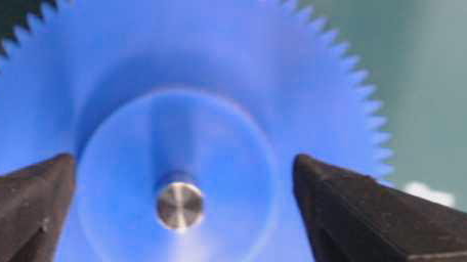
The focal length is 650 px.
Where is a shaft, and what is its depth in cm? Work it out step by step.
Location: (181, 205)
Edge pixels: (180, 178), (180, 233)
Span in the image = 233 - 178 = 55 px
Physical span: about 1.4 cm
Depth = focal length * physical span / span in the image = 650 * 1.4 / 55 = 16.5 cm
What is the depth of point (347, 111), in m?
0.19
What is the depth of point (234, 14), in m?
0.18
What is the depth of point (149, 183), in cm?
17.6
